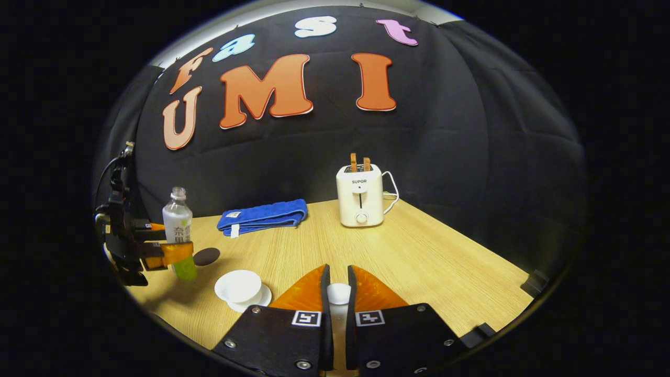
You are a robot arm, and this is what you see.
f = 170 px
Input: Estimate the real-world distance between the spot at (x=209, y=167) and the spot at (x=230, y=151).
Output: Approximately 0.131 metres.
Input: Give me the depth of the spot at (x=384, y=161).
Output: Approximately 0.697 metres.
Input: Please tell me the depth of the spot at (x=415, y=198) as seen from the camera.
Output: Approximately 0.771 metres.
Input: Measured from the camera, is the spot at (x=209, y=167) farther than the spot at (x=344, y=213)?
Output: Yes.
Input: the spot at (x=414, y=195) or the spot at (x=230, y=151) nearer to camera
Output: The spot at (x=230, y=151).
